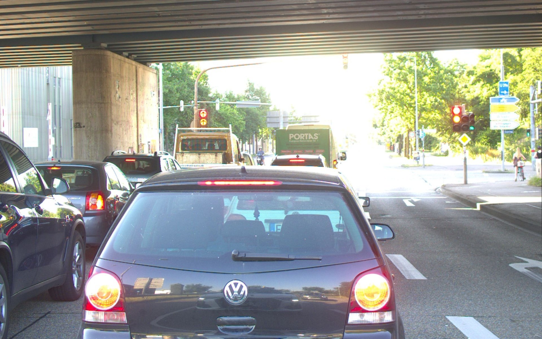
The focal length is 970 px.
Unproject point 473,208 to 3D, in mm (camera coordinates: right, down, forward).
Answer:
(5897, 1213, 27906)

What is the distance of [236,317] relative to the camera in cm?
430

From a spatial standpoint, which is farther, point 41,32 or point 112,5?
point 41,32

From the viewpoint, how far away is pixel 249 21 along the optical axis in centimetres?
2632

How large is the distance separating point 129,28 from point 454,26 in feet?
31.0

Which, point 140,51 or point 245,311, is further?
point 140,51

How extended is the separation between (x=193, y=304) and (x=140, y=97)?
2966 cm

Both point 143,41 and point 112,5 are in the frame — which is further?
point 143,41

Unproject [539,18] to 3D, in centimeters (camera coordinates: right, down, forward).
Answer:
(778, -424, 2791)

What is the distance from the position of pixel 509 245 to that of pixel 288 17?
36.1ft

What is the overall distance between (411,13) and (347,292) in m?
21.6

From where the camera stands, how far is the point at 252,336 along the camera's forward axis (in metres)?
4.33

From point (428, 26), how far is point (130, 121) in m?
10.3

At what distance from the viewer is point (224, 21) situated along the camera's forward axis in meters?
26.1

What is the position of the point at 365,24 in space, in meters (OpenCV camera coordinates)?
(2.90, -4.22, 29.06)

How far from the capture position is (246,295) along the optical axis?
4.34m

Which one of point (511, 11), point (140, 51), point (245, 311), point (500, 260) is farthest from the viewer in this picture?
point (140, 51)

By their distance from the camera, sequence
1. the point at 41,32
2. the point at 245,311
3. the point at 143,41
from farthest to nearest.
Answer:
the point at 143,41, the point at 41,32, the point at 245,311

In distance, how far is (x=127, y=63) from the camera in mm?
31818

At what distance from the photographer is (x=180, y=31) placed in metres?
30.4

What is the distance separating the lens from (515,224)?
72.0 feet

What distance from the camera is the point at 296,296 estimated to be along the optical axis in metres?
4.35

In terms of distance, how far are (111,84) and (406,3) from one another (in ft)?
35.4
